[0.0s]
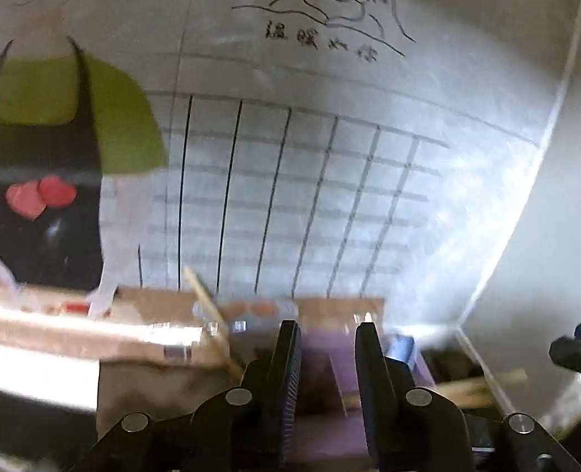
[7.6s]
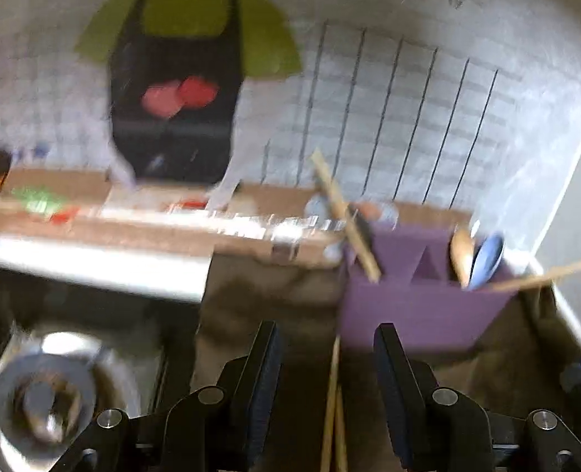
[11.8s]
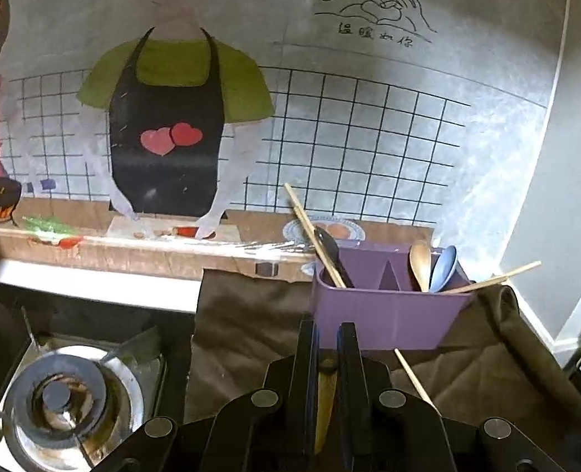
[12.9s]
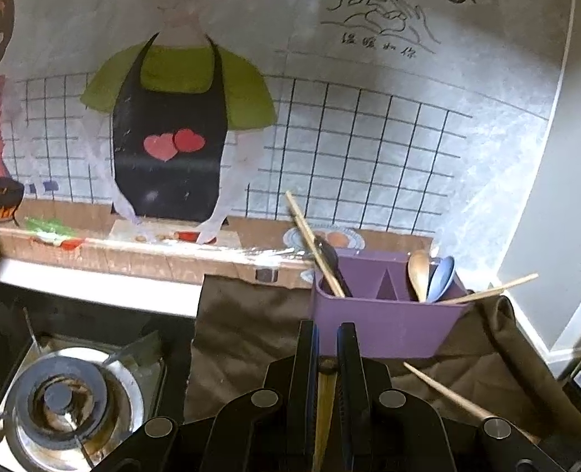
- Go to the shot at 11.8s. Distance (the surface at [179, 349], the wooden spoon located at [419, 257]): 0.317 m
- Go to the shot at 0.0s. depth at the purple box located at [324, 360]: 0.318 m
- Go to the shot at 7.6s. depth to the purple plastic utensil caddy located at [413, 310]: 0.313 m
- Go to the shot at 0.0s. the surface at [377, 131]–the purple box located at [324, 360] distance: 0.223 m
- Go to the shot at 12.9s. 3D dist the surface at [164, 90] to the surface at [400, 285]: 0.397 m
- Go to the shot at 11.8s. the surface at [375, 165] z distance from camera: 0.440 m
